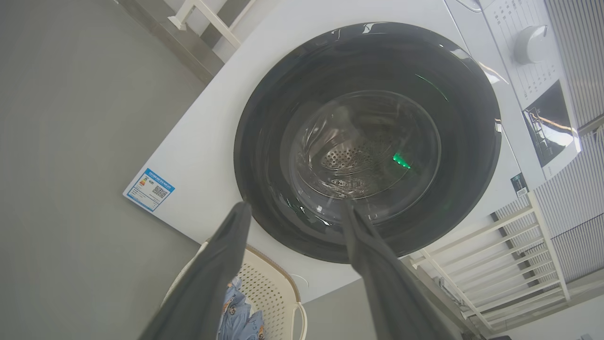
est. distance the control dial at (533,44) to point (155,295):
81 centimeters
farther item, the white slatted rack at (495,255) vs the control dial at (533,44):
the white slatted rack
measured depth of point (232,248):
8 centimeters
